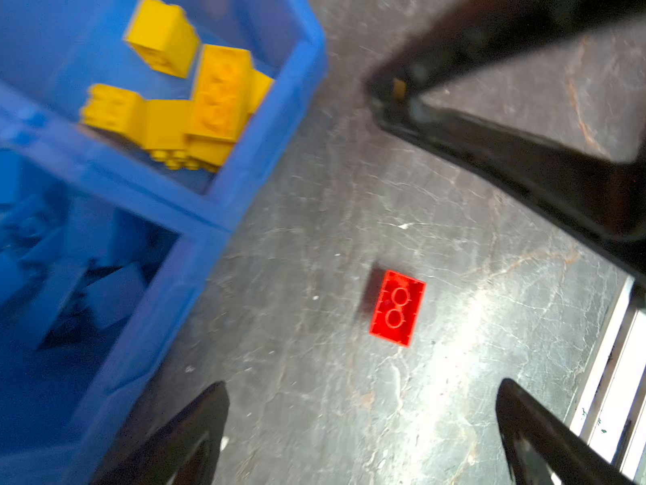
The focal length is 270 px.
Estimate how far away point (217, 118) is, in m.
0.189
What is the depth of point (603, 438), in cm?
21.9
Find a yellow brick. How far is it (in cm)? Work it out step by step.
Position in the image: (223, 78)
Endpoints: (214, 140), (229, 47)
Apparent size = sqrt((229 - 214)^2 + (140 - 47)^2) = 94 px
True size: about 6.5 cm
Distance from the camera = focal length * true size / apparent size = 270 * 6.5 / 94 = 18.7 cm
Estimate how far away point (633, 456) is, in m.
0.216
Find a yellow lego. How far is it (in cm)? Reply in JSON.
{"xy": [161, 36], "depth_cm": 21.9}
